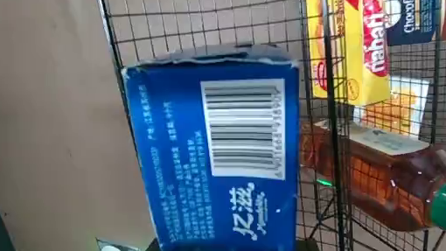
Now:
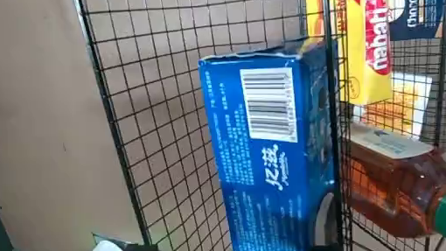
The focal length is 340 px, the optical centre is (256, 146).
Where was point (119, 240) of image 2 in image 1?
[124, 245]
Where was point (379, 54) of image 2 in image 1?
[377, 57]
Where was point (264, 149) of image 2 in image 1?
moved
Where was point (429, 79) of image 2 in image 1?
[426, 80]
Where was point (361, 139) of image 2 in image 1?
[360, 138]
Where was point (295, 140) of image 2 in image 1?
moved
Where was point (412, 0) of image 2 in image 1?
[408, 7]
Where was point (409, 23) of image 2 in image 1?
[406, 28]
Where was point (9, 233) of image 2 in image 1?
[12, 240]
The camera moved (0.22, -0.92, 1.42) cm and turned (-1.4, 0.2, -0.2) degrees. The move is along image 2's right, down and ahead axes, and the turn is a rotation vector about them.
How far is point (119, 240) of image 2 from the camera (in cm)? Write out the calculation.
Match in image 1: (124, 245)
Lens distortion: small
Without the rotation = (124, 245) rotated by (1.4, -0.2, 0.2) degrees = (123, 236)
Shift in x = 123 - 119 = 4 px, too small to triangulate
Estimated depth: about 101.9 cm
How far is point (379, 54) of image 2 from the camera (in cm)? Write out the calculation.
Match in image 1: (377, 57)
Lens distortion: small
Without the rotation = (377, 57) rotated by (1.4, -0.2, 0.2) degrees = (377, 49)
Shift in y = 49 - 54 = -5 px, too small to triangulate
Estimated depth: about 30.6 cm
